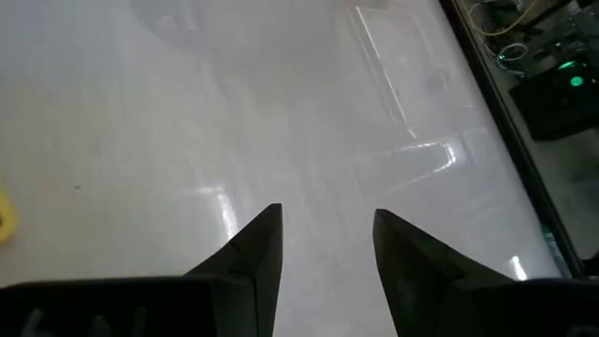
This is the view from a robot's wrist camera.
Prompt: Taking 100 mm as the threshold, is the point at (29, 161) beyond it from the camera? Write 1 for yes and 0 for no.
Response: 1

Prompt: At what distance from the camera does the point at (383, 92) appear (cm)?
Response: 37.6 cm

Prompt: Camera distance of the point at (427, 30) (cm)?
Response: 49.1 cm

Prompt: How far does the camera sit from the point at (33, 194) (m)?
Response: 0.174 m

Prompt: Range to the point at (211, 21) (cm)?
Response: 28.5 cm

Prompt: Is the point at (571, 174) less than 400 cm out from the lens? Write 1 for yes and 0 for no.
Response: 1

